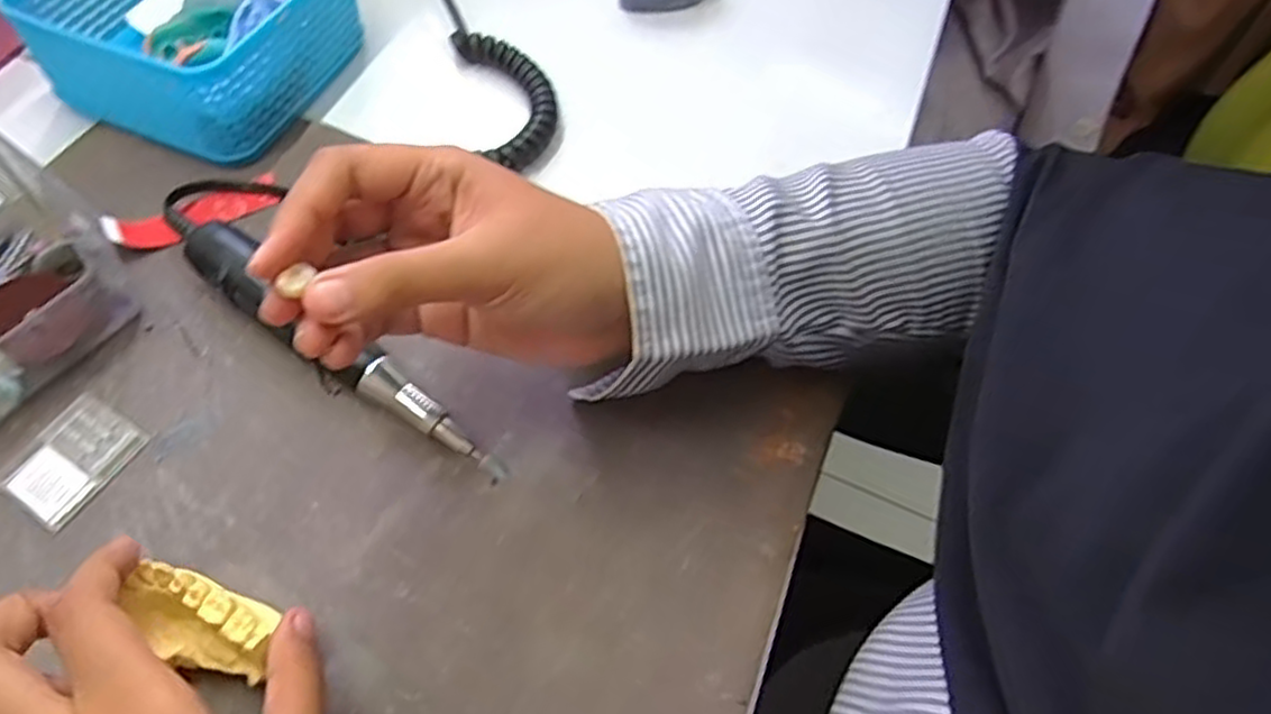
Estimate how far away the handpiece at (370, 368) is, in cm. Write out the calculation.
Edge pixels: (191, 225), (494, 477)
Physical span ≈ 16.6 cm
Span in the image = sqrt((494 - 191)^2 + (477 - 225)^2) = 394 px
Focal length ≈ 770 px
Distance from the camera = focal length * physical span / span in the image = 770 * 16.6 / 394 = 32.4 cm
